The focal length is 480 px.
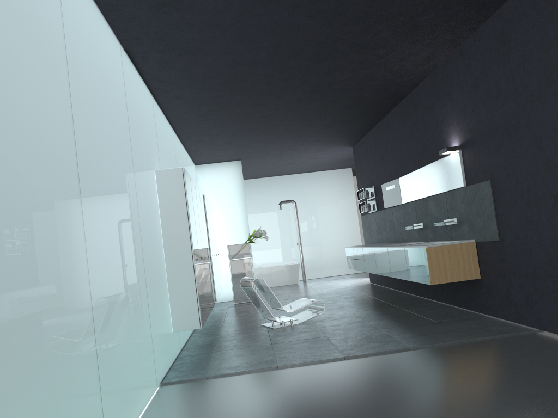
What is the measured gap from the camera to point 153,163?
6614mm

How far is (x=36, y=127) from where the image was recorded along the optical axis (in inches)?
109

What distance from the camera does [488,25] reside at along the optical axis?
593 centimetres

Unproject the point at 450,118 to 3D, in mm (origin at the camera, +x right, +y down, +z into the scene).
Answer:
(2574, -1513, 7258)

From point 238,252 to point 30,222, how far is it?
32.1 ft

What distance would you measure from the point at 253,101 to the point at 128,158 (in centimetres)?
350

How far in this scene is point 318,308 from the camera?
8.42m

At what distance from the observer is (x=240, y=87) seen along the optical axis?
7.32m

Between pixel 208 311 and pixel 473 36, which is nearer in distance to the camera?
pixel 473 36

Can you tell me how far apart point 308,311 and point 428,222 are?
8.70 ft

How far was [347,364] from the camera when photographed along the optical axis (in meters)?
5.21

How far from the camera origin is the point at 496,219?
20.6 feet

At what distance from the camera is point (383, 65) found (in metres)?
7.09

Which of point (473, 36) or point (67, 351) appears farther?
point (473, 36)

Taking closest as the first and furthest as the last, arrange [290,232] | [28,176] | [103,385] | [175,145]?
[28,176], [103,385], [175,145], [290,232]

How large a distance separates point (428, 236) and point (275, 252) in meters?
8.86

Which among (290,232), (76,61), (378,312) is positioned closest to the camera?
(76,61)

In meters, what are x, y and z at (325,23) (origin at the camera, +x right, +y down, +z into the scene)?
(0.52, -2.23, 5.49)

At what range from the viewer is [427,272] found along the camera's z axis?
6899 mm

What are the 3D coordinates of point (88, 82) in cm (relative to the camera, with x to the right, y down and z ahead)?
(-155, -111, 392)

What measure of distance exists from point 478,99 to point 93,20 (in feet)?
15.6

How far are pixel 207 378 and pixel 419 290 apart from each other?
543cm

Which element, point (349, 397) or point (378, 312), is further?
point (378, 312)
